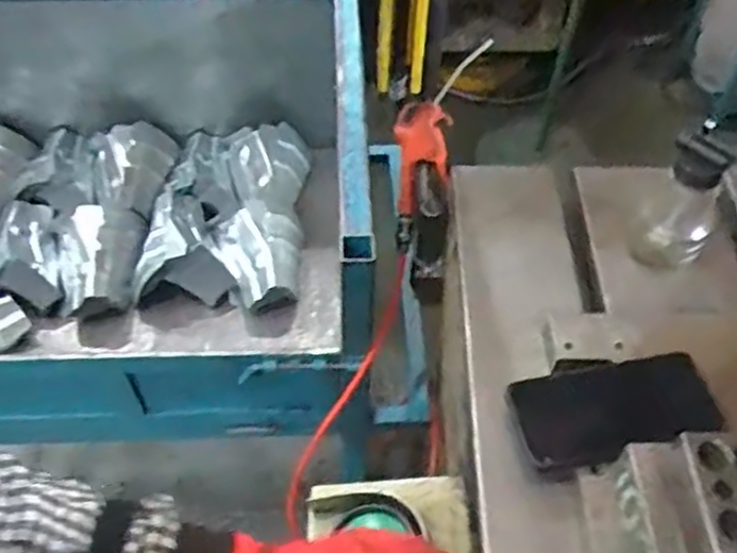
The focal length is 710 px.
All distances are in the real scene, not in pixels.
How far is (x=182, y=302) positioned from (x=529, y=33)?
177.3cm

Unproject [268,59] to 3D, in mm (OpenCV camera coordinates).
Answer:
(-183, -397, 1291)

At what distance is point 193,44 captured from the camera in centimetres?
124.7

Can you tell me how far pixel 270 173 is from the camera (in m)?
1.367

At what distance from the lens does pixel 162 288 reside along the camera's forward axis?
1173 mm

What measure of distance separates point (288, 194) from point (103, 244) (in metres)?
0.373

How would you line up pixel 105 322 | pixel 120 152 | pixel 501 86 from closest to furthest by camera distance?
pixel 105 322 < pixel 120 152 < pixel 501 86

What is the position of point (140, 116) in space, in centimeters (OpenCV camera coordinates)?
(-44.0, -30.9, 136.4)

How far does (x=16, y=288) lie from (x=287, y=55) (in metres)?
0.618

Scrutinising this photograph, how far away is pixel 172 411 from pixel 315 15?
2.353ft

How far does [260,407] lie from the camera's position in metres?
1.038

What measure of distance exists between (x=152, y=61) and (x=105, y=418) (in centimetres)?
63.9

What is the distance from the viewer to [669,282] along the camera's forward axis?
0.733 metres

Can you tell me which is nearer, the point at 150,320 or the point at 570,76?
the point at 150,320

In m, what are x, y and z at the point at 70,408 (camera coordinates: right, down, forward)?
(-0.422, 0.187, 0.997)

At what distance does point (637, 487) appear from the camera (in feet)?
1.459

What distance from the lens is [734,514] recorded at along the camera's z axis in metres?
0.388

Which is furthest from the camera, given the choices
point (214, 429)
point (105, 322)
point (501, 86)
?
point (501, 86)

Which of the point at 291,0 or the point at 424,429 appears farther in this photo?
the point at 291,0

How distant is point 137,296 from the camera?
117.2 centimetres

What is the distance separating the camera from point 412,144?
2.789 feet

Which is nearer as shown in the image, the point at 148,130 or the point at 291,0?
the point at 291,0

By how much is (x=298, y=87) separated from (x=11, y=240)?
585 millimetres
